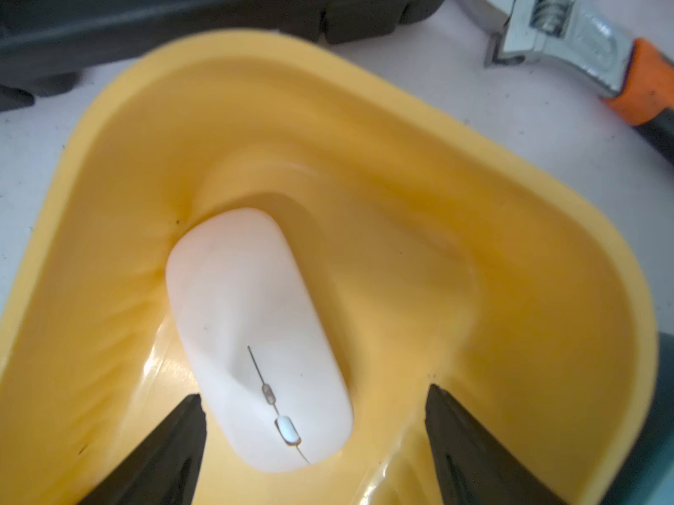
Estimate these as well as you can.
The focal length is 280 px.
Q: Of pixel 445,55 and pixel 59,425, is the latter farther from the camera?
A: no
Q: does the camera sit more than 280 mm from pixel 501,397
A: no
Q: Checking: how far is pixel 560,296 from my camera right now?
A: approx. 94 mm
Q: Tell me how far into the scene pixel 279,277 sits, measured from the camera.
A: approx. 114 mm
